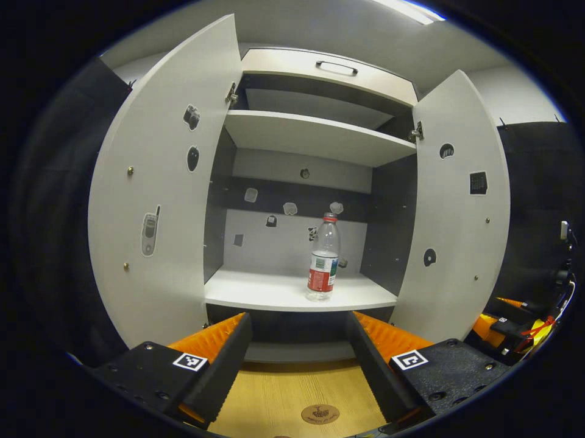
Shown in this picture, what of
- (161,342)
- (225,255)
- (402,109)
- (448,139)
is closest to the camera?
(161,342)

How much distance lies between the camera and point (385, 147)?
442mm

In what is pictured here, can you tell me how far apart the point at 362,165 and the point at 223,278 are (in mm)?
615

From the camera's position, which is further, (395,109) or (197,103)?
(395,109)

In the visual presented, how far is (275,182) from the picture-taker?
0.636m

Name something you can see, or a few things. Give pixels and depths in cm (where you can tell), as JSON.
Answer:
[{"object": "cabinet", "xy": [311, 137], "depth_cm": 46.9}, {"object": "water bottle", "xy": [323, 265]}, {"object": "wooden table", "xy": [287, 401]}]

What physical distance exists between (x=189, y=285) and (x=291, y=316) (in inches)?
17.10

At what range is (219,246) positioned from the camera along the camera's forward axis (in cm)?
54.7

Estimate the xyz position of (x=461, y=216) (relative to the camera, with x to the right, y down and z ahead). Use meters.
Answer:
(0.306, -0.006, 0.254)

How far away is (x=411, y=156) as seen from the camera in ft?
1.419

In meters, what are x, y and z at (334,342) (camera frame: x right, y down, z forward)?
(0.125, 0.425, 0.466)

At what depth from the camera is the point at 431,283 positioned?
0.304 metres

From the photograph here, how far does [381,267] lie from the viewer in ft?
1.745

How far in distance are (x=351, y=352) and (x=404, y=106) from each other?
82.1cm

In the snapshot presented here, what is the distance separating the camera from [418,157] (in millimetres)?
385

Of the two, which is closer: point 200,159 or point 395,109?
point 200,159

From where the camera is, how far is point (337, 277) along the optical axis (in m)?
0.609

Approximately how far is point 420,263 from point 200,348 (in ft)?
1.427
